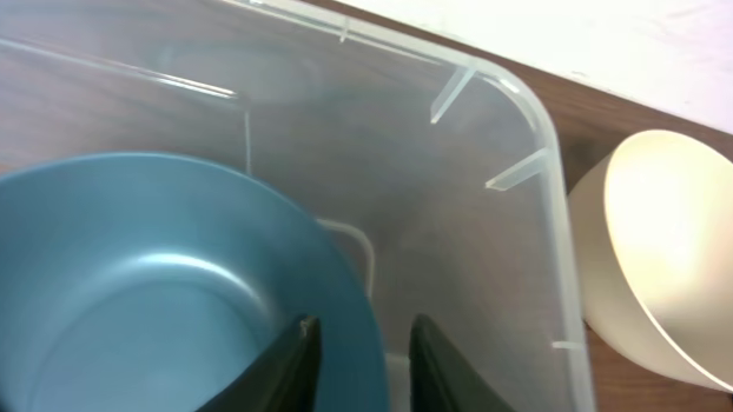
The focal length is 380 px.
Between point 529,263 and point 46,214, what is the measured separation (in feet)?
0.517

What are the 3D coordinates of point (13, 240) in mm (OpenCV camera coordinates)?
(-115, 11, 122)

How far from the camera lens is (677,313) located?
11.52 inches

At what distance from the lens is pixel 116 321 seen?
0.477 ft

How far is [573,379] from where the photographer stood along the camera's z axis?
3.72 inches

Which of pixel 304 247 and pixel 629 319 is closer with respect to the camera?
pixel 304 247

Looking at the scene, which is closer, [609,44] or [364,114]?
[364,114]

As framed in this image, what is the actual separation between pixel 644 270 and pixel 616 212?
0.049 metres

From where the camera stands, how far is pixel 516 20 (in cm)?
30.7

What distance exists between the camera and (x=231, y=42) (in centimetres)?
11.6

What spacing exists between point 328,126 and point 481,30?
23.2 cm

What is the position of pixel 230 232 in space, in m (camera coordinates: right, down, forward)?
(-0.055, 0.011, 0.154)

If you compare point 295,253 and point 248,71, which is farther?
point 295,253

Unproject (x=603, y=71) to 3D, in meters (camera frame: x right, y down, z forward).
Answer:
(0.216, -0.123, 0.348)

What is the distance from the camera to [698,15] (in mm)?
294

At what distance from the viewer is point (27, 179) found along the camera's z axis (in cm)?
11.8

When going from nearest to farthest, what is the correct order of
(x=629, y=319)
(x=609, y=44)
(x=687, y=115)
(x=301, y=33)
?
(x=301, y=33) → (x=629, y=319) → (x=609, y=44) → (x=687, y=115)

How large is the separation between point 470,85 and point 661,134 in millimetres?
233

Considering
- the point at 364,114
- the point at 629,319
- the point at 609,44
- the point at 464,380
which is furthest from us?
the point at 609,44

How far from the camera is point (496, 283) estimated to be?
12.7 centimetres

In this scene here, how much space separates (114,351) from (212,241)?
5.4cm

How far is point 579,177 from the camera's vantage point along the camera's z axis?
320 millimetres
